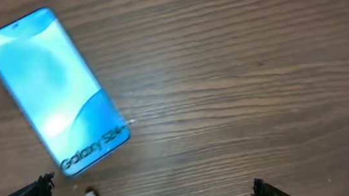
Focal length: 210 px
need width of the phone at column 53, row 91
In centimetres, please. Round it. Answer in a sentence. In reality, the phone at column 53, row 91 is 7 centimetres wide.
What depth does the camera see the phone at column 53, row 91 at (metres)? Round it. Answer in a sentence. Along the camera's viewing axis, the phone at column 53, row 91 is 0.20 metres out.
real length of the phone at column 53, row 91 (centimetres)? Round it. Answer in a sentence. The physical length of the phone at column 53, row 91 comes to roughly 16 centimetres.
